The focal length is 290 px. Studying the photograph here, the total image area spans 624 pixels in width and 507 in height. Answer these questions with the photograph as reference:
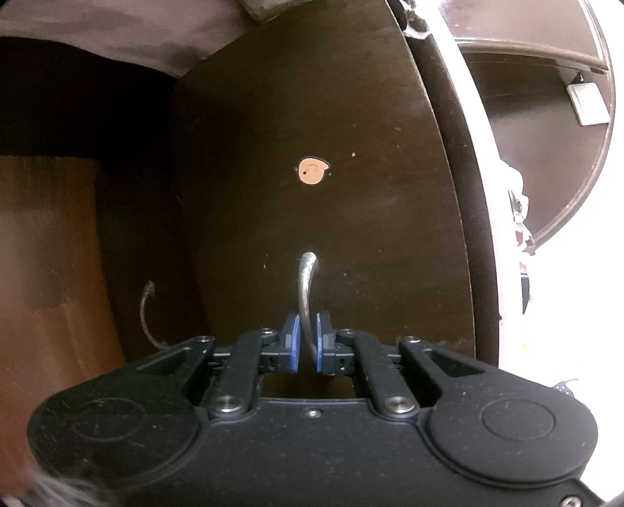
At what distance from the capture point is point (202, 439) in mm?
44

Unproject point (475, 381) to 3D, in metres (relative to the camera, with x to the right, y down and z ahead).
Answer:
(0.042, 0.033, 0.063)

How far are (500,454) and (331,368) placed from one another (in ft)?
0.219

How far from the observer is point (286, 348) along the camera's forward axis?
98mm

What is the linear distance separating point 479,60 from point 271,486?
1.595 ft

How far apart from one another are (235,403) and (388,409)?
3.4 cm

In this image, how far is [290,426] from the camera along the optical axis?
0.051 meters

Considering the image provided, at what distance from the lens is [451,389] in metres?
0.061

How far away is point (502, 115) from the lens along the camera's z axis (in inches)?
16.49

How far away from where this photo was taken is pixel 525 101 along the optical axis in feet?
1.270

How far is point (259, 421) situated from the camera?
5.2cm

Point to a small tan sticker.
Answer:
(312, 170)

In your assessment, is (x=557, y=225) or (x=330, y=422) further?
(x=557, y=225)

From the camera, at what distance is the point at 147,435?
0.133ft

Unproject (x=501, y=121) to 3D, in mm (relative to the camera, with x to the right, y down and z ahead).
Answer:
(352, -254, 423)

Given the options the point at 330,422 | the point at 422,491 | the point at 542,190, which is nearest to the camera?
the point at 422,491

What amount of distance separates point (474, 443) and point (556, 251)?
573 mm

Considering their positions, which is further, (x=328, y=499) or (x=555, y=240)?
(x=555, y=240)
